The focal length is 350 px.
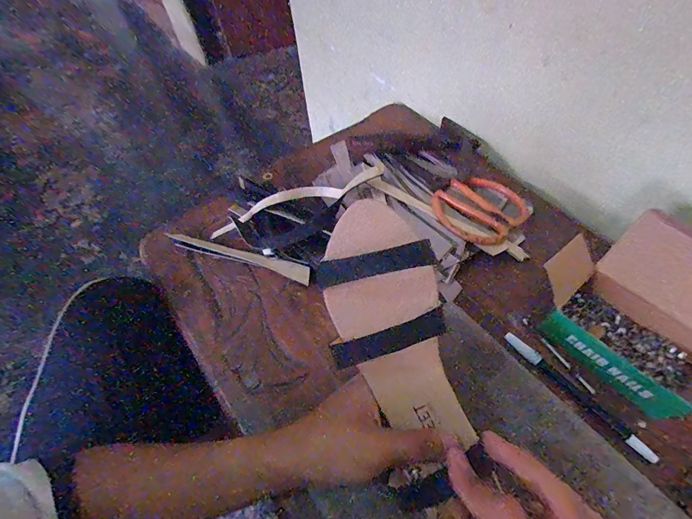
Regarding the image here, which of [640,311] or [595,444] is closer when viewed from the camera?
[595,444]

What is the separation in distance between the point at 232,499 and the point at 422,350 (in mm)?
230

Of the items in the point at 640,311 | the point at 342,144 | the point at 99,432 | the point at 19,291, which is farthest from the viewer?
the point at 342,144

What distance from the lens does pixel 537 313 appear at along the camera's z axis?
1.176 ft

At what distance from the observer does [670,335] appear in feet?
1.089

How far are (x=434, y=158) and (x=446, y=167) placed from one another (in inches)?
0.90

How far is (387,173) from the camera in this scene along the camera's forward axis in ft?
1.438

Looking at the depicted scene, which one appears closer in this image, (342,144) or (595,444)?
(595,444)

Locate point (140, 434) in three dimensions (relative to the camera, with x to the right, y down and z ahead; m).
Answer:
(-0.187, 0.159, 0.318)

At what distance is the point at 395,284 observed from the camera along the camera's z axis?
0.313 metres

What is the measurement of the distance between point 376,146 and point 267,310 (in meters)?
0.271

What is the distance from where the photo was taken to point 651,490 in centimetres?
27.2

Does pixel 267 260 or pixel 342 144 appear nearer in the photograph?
pixel 267 260

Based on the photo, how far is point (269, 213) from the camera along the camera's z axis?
415mm

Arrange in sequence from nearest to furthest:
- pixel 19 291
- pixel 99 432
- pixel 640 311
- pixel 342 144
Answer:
pixel 19 291 < pixel 99 432 < pixel 640 311 < pixel 342 144

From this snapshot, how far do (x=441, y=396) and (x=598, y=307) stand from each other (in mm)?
222

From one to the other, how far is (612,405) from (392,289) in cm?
22.0

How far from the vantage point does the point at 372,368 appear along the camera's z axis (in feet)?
0.824

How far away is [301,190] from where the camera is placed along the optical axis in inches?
16.70

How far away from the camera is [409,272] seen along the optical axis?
1.021 ft

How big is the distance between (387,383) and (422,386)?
2.6 cm

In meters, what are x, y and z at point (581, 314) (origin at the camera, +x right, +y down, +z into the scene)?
(0.238, 0.056, 0.355)

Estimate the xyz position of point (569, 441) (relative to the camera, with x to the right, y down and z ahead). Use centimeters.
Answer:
(18.6, 15.2, 29.2)
